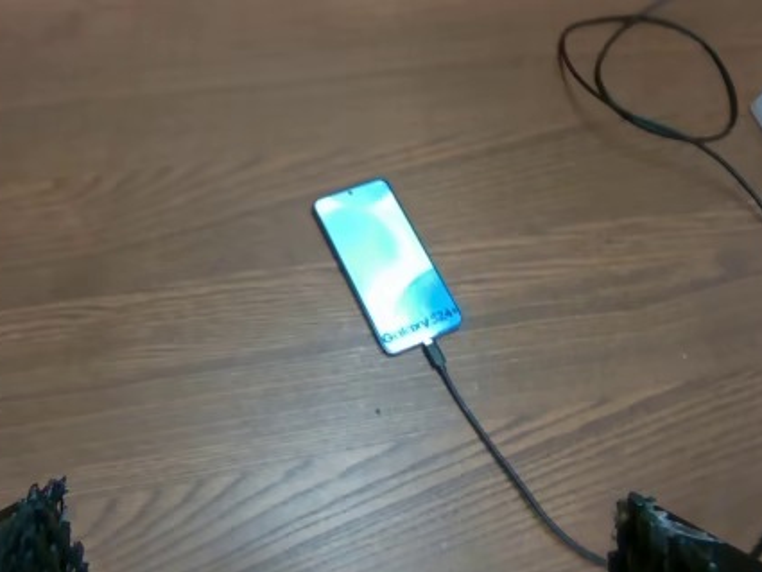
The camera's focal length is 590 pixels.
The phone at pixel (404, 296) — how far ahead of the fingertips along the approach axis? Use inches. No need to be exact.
15 inches

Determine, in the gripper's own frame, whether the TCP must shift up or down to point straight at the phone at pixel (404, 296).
down

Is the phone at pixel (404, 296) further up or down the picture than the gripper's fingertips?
up

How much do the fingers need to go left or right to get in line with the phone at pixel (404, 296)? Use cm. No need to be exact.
right by 5 centimetres

